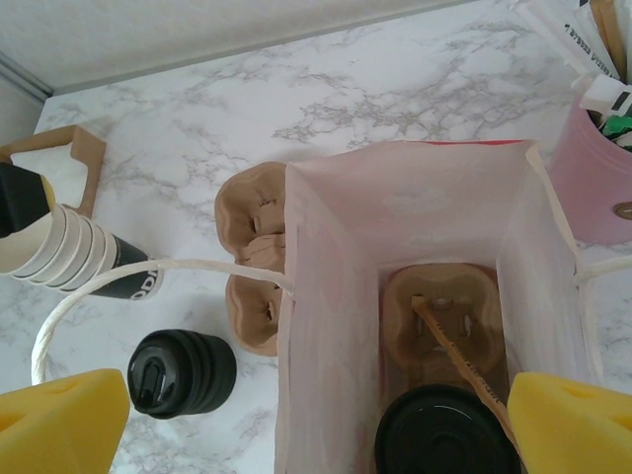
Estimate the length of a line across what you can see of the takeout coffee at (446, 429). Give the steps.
True span: about 7.8 cm
Edges: (378, 429), (503, 429)
Span in the image = 503 - 378 = 125 px
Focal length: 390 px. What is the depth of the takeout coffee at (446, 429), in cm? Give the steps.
Distance from the camera = focal length * true span / span in the image = 390 * 7.8 / 125 = 24.3 cm
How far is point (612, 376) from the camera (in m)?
0.331
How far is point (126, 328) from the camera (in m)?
0.531
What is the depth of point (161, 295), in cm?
52.8
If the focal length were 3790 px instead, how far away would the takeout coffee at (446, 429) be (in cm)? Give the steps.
Distance from the camera = focal length * true span / span in the image = 3790 * 7.8 / 125 = 236.5 cm
